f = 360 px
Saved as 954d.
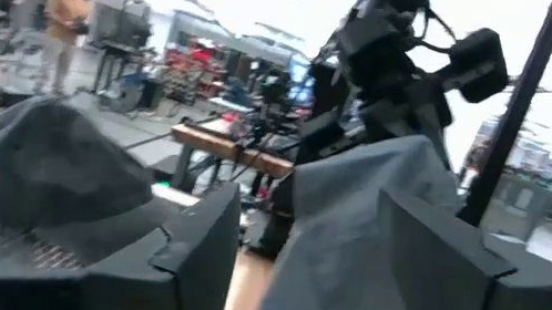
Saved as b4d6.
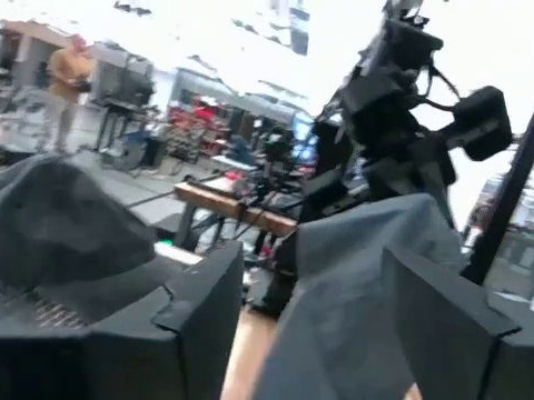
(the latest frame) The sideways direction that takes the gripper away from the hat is right.
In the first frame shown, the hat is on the left.
